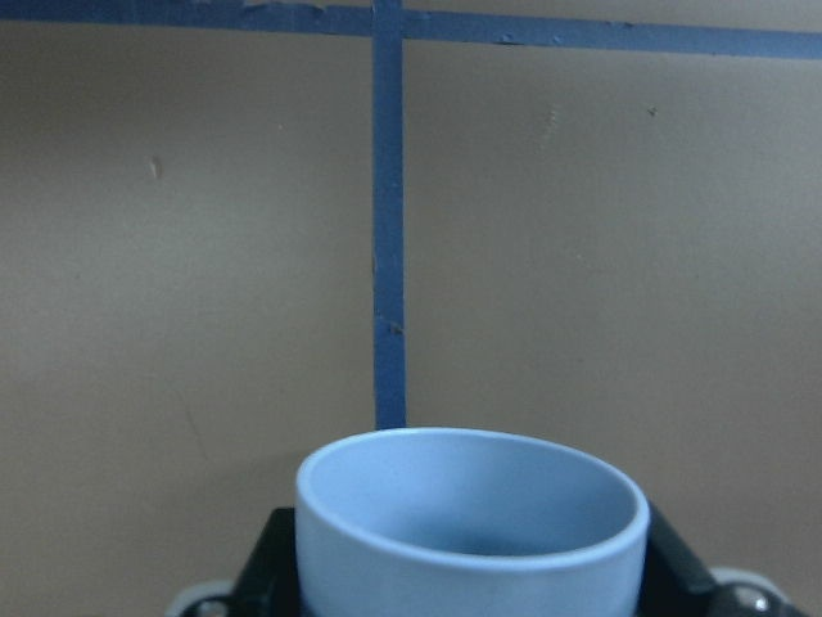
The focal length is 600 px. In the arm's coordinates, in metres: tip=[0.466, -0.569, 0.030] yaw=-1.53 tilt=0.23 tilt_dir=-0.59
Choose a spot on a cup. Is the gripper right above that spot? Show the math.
Cup: at (424, 521)
Going straight down, the gripper lands at: (458, 525)
Offset right in the image ≈ -0.009 m
Offset up in the image ≈ 0.001 m
Image right, in the arm's axes = (cos(yaw), sin(yaw)) = (cos(-1.53), sin(-1.53)) = (0.041, -0.999)
Image up, in the arm's axes = (-sin(yaw), cos(yaw)) = (0.999, 0.041)
Move = offset right × image right + offset up × image up = -0.009 × (0.041, -0.999) + 0.001 × (0.999, 0.041) = (0.001, 0.009) m
Goal = tip + move = (0.466, -0.569) + (0.001, 0.009) = (0.467, -0.560) m
Distance to move = √(0.001² + 0.009²) = 0.009 m
Lined up (within 0.02 m)? 0.009 < 0.02, so yes
